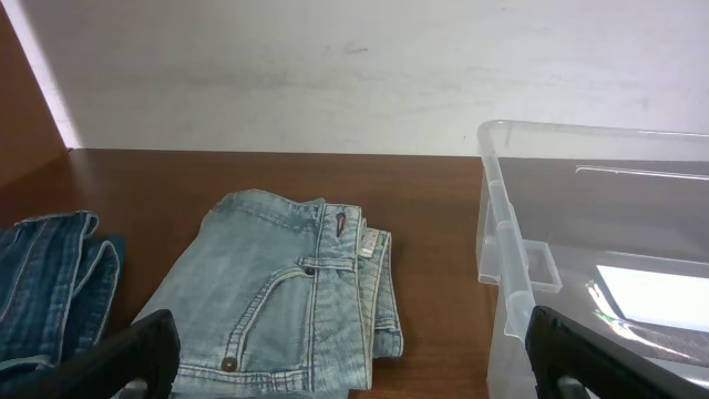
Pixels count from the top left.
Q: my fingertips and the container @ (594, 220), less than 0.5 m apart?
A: Yes.
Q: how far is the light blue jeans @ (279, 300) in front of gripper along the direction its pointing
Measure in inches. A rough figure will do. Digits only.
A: 6
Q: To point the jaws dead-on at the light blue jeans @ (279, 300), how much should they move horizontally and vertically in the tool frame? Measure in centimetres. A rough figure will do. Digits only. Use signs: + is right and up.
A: -6, -13
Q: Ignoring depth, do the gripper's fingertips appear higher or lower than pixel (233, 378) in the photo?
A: Higher.
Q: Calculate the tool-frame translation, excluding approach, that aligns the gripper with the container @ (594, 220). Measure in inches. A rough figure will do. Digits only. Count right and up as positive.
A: 10, -5
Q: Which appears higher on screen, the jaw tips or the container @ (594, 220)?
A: The container @ (594, 220).
